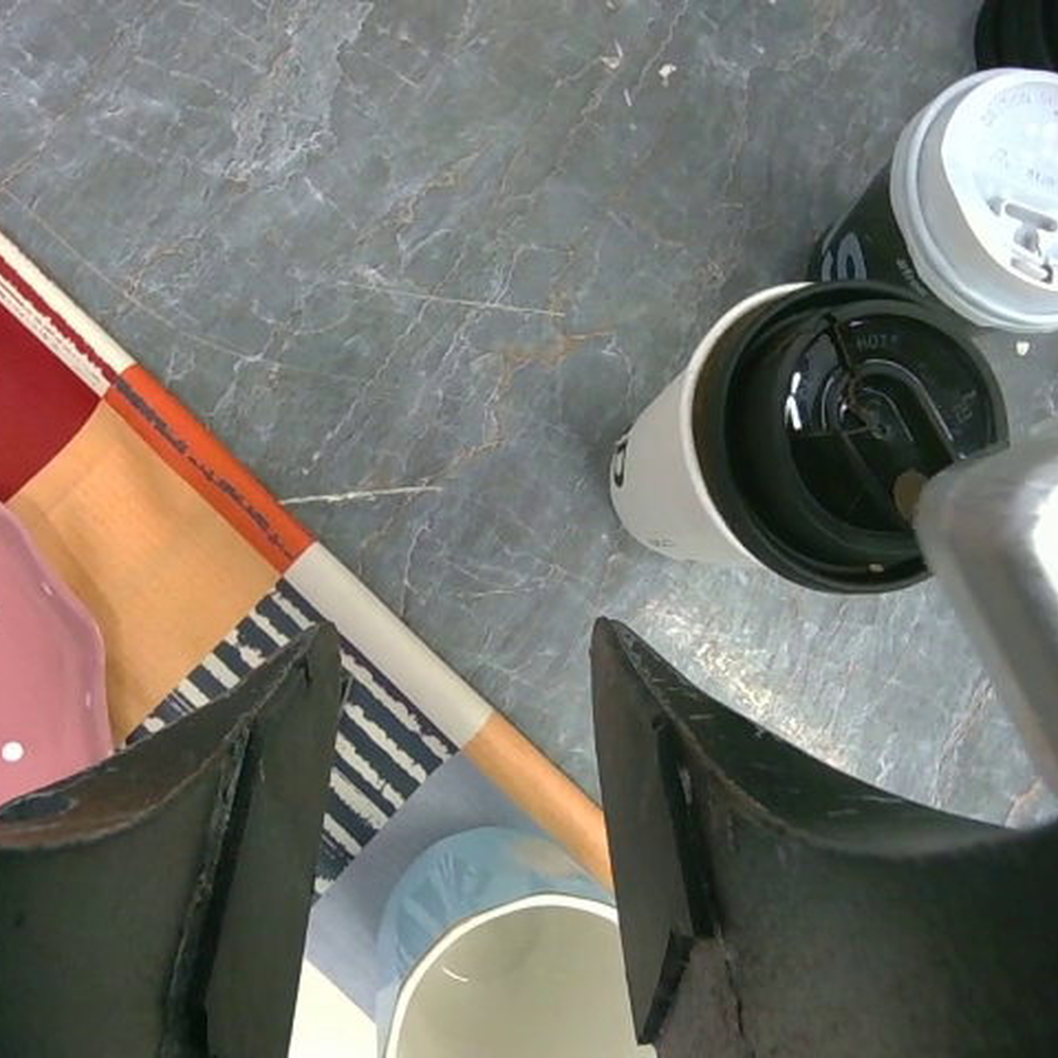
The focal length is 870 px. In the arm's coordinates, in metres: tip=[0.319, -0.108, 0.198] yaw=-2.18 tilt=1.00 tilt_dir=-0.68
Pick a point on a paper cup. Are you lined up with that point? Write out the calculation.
Paper cup: pixel (457, 924)
Spot straight below the gripper: (415, 637)
Offset right in the picture ≈ 0.007 m
Offset up in the picture ≈ -0.072 m
Picture right, in the arm's axes = (cos(yaw), sin(yaw)) = (cos(-2.18), sin(-2.18)) = (-0.572, -0.820)
Picture up, in the arm's axes = (-sin(yaw), cos(yaw)) = (0.820, -0.572)
Move = offset right · picture right + offset up · picture up = 0.007 · (-0.572, -0.820) + (-0.072) · (0.820, -0.572) = (-0.063, 0.035) m
Goal = tip + move = (0.319, -0.108) + (-0.063, 0.035) = (0.256, -0.073) m
Length of the move = √((-0.063)² + 0.035²) = 0.072 m
Lined up (within 0.02 m)? 0.072 ≥ 0.02, so no
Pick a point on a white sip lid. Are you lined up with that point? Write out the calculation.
White sip lid: pixel (1021, 181)
Spot straight below the gripper: (415, 637)
Offset right in the picture ≈ 0.194 m
Offset up in the picture ≈ 0.148 m
Picture right, in the arm's axes = (cos(yaw), sin(yaw)) = (cos(-2.18), sin(-2.18)) = (-0.572, -0.820)
Picture up, in the arm's axes = (-sin(yaw), cos(yaw)) = (0.820, -0.572)
Move = offset right · picture right + offset up · picture up = 0.194 · (-0.572, -0.820) + 0.148 · (0.820, -0.572) = (0.010, -0.244) m
Goal = tip + move = (0.319, -0.108) + (0.010, -0.244) = (0.329, -0.352) m
Length of the move = √(0.010² + (-0.244)²) = 0.244 m
Lined up (within 0.02 m)? 0.244 ≥ 0.02, so no
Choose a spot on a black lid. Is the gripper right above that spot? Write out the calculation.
Black lid: pixel (854, 386)
Spot straight below the gripper: (415, 637)
Offset right in the picture ≈ 0.115 m
Offset up in the picture ≈ 0.068 m
Picture right, in the arm's axes = (cos(yaw), sin(yaw)) = (cos(-2.18), sin(-2.18)) = (-0.572, -0.820)
Picture up, in the arm's axes = (-sin(yaw), cos(yaw)) = (0.820, -0.572)
Move = offset right · picture right + offset up · picture up = 0.115 · (-0.572, -0.820) + 0.068 · (0.820, -0.572) = (-0.010, -0.133) m
Goal = tip + move = (0.319, -0.108) + (-0.010, -0.133) = (0.309, -0.241) m
Length of the move = √((-0.010)² + (-0.133)²) = 0.133 m
Lined up (within 0.02 m)? 0.133 ≥ 0.02, so no
